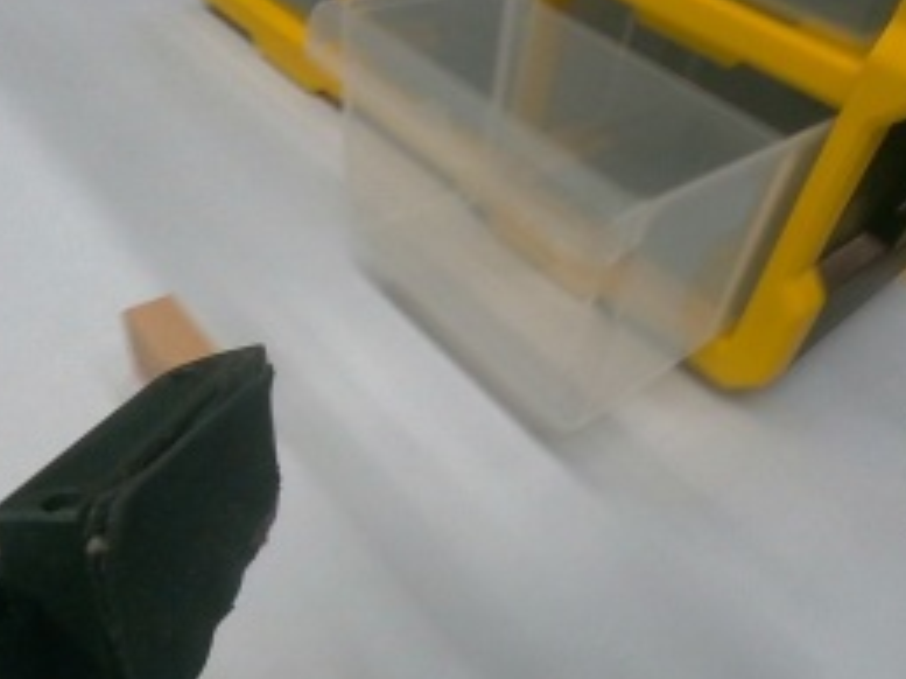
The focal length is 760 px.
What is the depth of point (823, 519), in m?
0.24
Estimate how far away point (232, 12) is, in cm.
40.7
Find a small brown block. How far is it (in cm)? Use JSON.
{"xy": [169, 341], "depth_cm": 21.3}
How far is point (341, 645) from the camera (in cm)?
18.4
